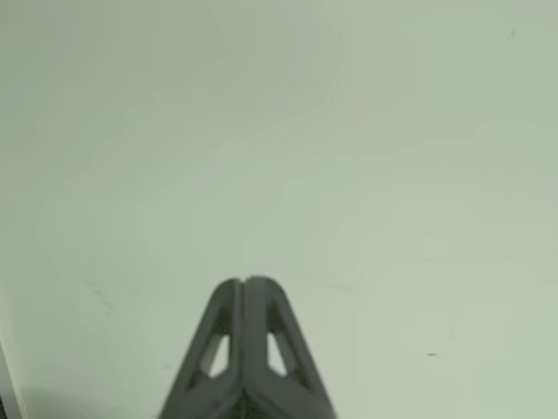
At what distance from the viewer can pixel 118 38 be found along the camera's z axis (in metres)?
0.572

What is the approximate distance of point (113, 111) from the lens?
0.611 meters

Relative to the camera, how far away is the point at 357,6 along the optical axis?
0.548m

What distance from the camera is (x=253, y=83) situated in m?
0.588

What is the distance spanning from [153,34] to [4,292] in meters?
0.400

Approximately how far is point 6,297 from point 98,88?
0.329 meters

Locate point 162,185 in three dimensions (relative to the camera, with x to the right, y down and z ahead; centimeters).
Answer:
(-12.4, -2.6, 65.4)

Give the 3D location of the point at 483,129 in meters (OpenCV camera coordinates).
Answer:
(0.180, -0.069, 0.565)

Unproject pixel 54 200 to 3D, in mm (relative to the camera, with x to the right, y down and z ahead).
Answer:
(-250, -11, 672)

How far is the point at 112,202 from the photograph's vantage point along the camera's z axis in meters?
0.669

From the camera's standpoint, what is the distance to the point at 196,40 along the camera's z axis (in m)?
0.570

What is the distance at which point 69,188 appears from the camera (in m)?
0.663

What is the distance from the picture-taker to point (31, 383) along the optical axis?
820 mm

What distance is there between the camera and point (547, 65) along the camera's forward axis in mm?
548

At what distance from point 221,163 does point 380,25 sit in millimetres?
199
